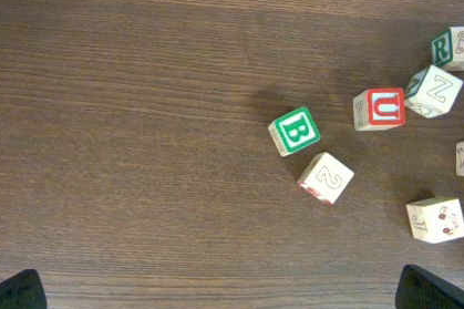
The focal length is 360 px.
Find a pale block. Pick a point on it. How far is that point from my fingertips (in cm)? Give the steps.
Where the fingertips would meet: pixel (219, 287), depth: about 9.5 cm
Pale block: pixel (327, 176), depth: about 28.8 cm
Forward = object depth - fingertip depth = 28.8 - 9.5 = 19.3 cm
Right of the fingertips: about 8.4 cm
Down from the fingertips: about -2.1 cm
Straight-line distance = sqrt(forward^2 + right^2 + down^2) = sqrt(19.3^2 + 8.4^2 + (-2.1)^2) = 21.2 cm
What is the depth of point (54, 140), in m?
0.316
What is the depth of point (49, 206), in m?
0.312
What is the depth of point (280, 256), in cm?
31.3
